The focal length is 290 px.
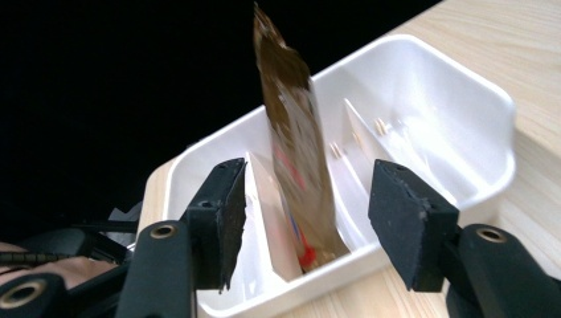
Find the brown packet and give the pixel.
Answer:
(298, 153)

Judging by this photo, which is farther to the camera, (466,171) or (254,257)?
(254,257)

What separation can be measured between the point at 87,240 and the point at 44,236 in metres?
0.086

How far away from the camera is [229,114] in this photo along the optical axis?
1150 millimetres

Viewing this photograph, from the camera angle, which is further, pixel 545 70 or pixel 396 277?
pixel 545 70

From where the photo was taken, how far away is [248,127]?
0.861 feet

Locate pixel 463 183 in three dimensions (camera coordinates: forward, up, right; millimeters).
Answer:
(223, -19, 143)

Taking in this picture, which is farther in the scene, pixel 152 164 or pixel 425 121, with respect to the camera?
pixel 152 164

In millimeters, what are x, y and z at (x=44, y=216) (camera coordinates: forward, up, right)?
(1223, -248, -1010)

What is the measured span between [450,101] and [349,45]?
953 millimetres

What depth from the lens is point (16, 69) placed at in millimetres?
901

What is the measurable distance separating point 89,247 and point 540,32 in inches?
22.57

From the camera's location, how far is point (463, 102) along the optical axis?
0.190 meters

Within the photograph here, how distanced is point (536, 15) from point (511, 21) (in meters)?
0.020

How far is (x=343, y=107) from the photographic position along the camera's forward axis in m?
0.268

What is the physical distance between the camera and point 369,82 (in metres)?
0.259

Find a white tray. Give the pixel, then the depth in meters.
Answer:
[463, 100], 0.189 meters

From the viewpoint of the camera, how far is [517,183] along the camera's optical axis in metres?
0.209

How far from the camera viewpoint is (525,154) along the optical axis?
0.219m
